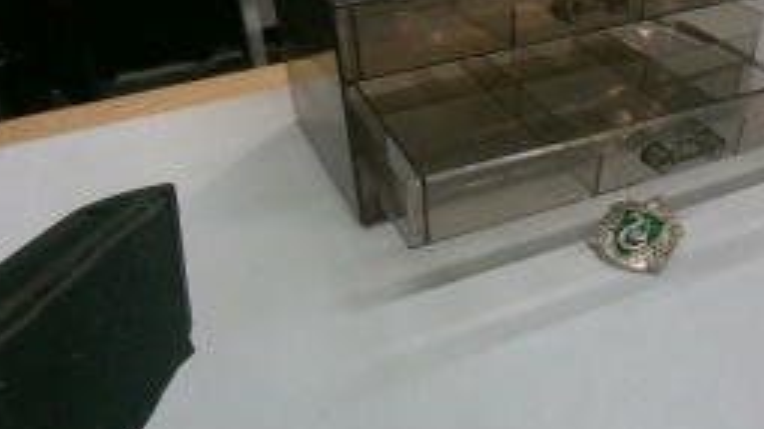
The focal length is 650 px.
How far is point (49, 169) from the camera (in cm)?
36.9
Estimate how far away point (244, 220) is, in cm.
31.8
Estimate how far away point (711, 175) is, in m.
0.33
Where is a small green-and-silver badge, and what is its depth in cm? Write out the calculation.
Location: (633, 232)
Opposite edges: (606, 212), (671, 255)
Size in the image = √((671 − 606)² + (255 − 212)²) = 78 px
Actual size ≈ 3.3 cm
Distance = focal length × actual size / size in the image = 650 × 3.3 / 78 = 27.5 cm
